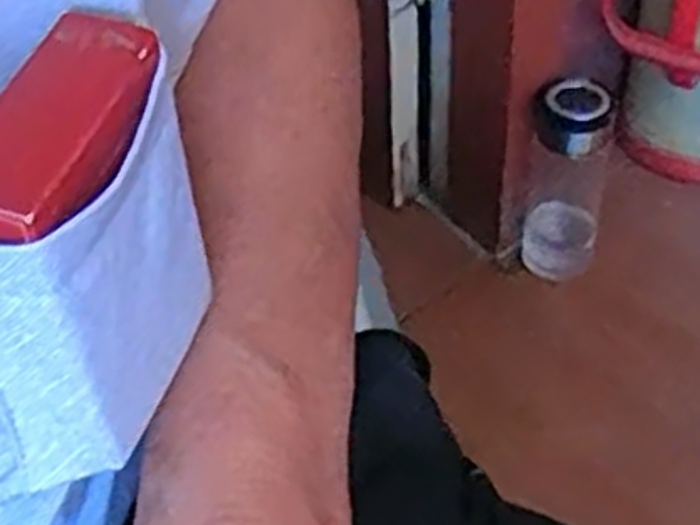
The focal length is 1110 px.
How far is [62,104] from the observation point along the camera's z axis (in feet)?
0.707

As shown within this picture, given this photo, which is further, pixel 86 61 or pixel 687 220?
pixel 687 220

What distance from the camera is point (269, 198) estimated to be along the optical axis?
32.8cm

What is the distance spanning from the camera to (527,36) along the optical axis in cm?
89.6

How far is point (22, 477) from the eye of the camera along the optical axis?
0.260m

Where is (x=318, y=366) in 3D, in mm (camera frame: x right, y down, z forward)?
(-9, 28, 305)

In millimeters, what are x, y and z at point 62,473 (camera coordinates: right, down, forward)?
(-67, 50, 263)

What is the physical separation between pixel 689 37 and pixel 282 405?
79.9 cm

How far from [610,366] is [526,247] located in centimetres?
13.2

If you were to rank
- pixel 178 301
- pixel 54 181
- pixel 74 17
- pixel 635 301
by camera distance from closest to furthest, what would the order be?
pixel 54 181, pixel 74 17, pixel 178 301, pixel 635 301

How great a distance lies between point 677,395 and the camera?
3.187ft

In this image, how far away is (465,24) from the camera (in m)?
0.937

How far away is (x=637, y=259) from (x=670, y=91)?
165mm

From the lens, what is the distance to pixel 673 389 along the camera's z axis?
0.975 metres

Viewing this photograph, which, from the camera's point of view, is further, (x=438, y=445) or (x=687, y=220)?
(x=687, y=220)

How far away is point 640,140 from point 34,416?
0.959m

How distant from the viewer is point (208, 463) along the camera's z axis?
0.270 meters

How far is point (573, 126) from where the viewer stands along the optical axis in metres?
0.913

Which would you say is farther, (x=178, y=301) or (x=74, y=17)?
(x=178, y=301)

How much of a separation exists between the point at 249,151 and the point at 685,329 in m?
0.752

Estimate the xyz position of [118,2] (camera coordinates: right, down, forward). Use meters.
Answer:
(-0.050, -0.056, 0.237)

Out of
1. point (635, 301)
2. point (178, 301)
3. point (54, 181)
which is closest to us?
point (54, 181)

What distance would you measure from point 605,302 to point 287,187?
2.420 ft
